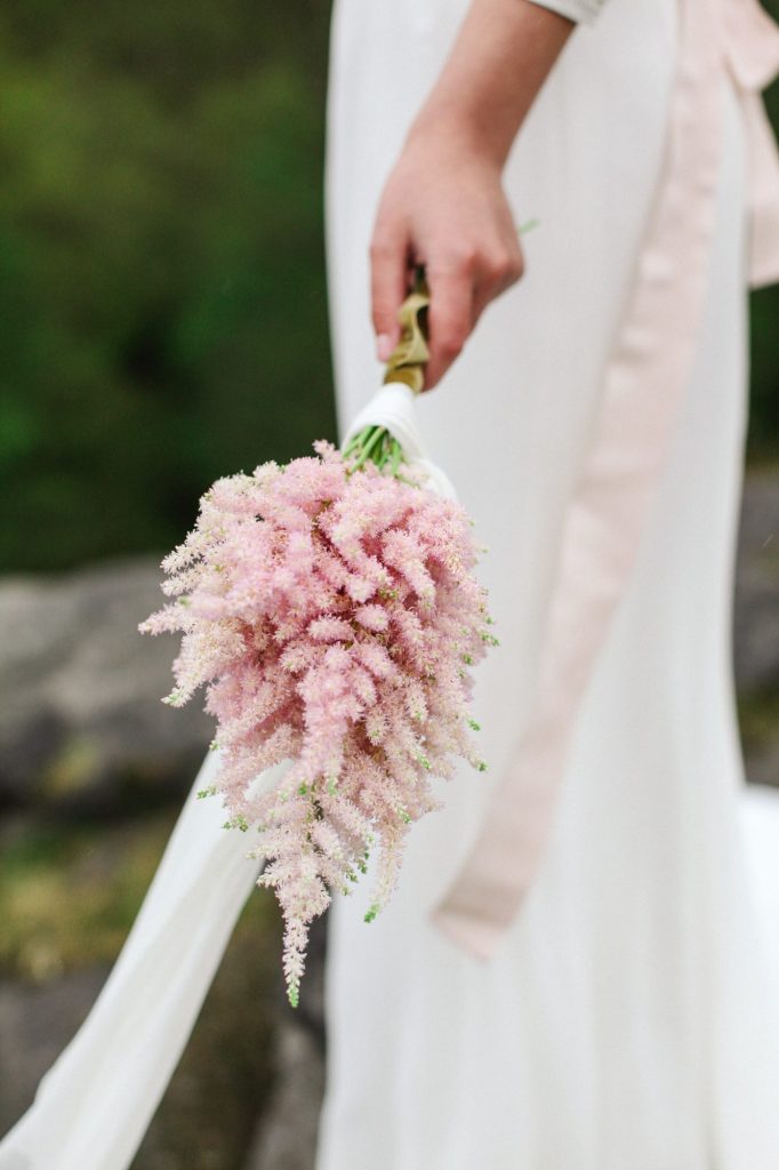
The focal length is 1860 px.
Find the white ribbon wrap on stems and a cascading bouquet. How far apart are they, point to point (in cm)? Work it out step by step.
White ribbon wrap on stems: pixel (403, 431), depth ~ 119.9 cm
Cascading bouquet: pixel (331, 651), depth ~ 104.6 cm
Gap across the image ~ 14.3 cm
Depth gap = 119.9 - 104.6 = 15.3 cm
Total distance = sqrt(gap across the image**2 + depth gap**2) = sqrt(14.3**2 + 15.3**2) = 20.9 cm
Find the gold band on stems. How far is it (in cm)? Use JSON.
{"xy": [410, 338], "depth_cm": 126.4}
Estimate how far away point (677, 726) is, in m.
1.722
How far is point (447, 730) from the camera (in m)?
1.092
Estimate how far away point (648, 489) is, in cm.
161.1
